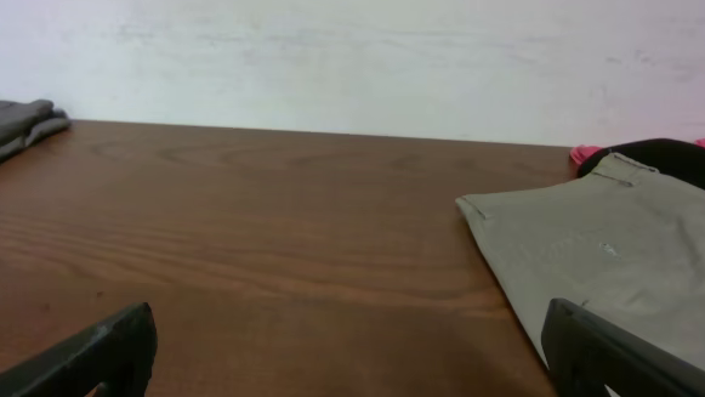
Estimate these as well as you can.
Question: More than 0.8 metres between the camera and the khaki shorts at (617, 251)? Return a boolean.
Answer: False

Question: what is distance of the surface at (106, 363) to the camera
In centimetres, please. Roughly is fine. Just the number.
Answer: 8

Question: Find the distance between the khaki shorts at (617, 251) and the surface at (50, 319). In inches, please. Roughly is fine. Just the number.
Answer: 18

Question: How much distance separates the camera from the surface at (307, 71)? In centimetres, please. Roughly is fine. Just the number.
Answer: 56

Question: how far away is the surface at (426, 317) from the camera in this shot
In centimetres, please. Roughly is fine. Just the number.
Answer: 31

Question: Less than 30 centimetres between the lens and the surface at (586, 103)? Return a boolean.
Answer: False

